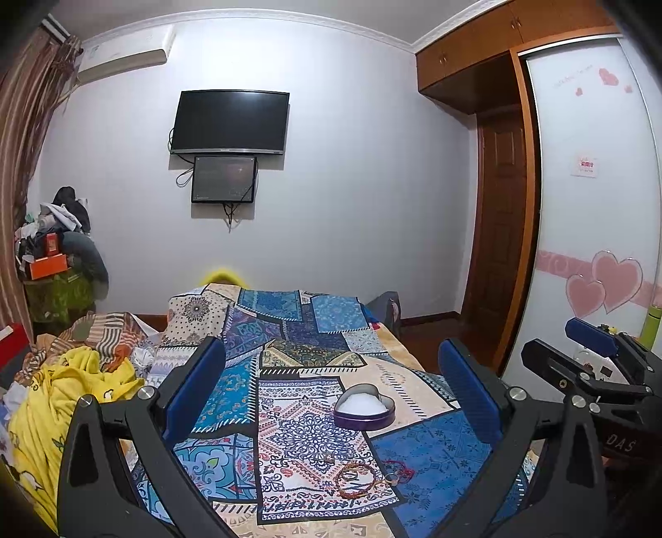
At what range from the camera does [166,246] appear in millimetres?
1394

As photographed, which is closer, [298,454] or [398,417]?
[298,454]

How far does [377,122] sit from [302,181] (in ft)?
2.43

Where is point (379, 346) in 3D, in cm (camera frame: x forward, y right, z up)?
(84.1, 16.7, -27.6)

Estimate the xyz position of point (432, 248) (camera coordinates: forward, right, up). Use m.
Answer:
(2.053, 0.864, 0.161)

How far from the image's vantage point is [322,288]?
1809 millimetres

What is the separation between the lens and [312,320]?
0.95 meters

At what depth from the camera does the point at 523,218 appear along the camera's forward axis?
1.52 metres

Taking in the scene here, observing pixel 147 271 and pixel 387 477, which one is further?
pixel 147 271

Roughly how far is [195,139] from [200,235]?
2.009 feet

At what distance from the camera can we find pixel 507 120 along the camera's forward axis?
1.51 metres

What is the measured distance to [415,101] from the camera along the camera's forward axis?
1.71 metres

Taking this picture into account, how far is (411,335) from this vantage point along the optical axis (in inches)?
78.51

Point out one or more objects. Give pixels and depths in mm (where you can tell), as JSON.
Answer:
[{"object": "purple heart-shaped jewelry box", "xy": [365, 408], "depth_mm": 385}, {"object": "brown bead bracelet", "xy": [355, 477]}, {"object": "wardrobe", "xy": [592, 207]}, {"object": "patterned bedspread", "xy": [290, 356], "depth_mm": 551}, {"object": "yellow blanket", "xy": [54, 410]}, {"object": "TV", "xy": [230, 122], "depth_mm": 1294}]

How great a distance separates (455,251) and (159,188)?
2437 millimetres

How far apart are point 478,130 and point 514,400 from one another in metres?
2.62

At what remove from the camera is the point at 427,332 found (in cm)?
204.8

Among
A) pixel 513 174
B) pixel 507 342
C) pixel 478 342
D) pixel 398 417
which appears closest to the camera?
pixel 398 417
